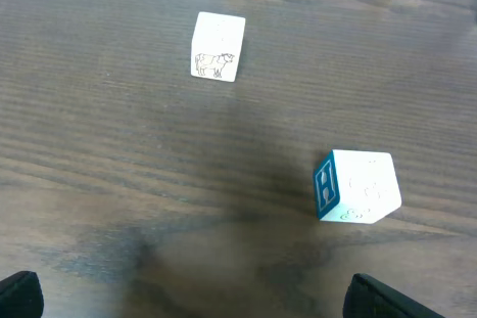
Getting the cow-picture cube near (218,47) to the blue-sided cube near (355,186) means moving it which way on screen, right or left?

right

Does the cow-picture cube near (218,47) have a width below 1.7 centimetres?

nope

To place the cow-picture cube near (218,47) at the blue-sided cube near (355,186), would a person move it down or up in the picture?

down

